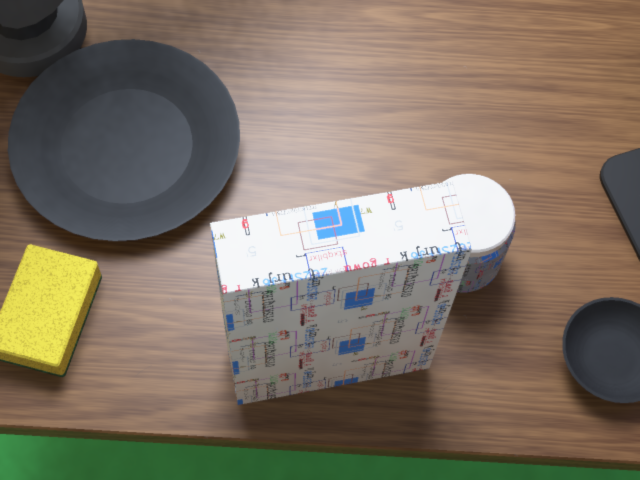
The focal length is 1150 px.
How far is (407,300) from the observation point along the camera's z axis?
930 mm

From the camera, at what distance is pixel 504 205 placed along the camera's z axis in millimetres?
1081

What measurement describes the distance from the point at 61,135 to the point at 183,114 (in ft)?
0.423

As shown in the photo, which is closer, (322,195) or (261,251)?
(261,251)

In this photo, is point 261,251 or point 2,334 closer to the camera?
point 261,251

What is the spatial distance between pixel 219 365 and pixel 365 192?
238mm

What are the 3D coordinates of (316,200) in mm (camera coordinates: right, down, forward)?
(-4, -41, 1188)

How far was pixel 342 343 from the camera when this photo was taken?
3.261 ft

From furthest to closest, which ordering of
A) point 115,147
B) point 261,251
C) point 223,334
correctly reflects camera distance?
1. point 115,147
2. point 223,334
3. point 261,251

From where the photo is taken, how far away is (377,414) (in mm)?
1095

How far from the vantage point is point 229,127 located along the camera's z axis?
119.9cm

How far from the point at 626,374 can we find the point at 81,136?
603mm

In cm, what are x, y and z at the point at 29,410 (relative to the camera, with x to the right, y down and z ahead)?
(-27.4, 16.1, 108.8)

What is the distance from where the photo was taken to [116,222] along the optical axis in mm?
1156

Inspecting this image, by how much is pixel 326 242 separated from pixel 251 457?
947 mm

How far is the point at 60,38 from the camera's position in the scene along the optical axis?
1.221 metres

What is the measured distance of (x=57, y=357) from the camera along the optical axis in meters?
1.073
